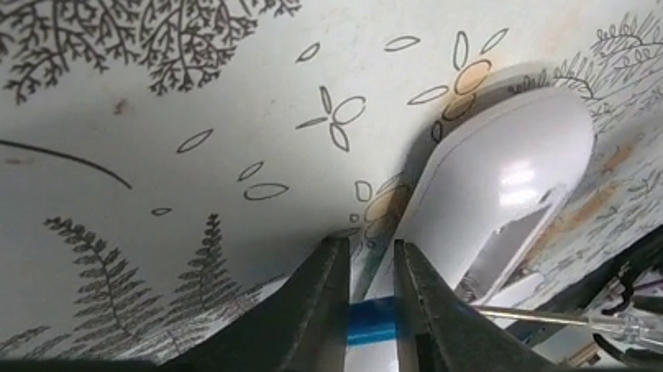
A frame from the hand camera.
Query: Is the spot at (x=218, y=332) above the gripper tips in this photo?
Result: no
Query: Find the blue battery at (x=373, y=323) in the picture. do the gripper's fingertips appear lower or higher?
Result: higher
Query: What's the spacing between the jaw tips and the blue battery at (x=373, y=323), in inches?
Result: 0.6 inches
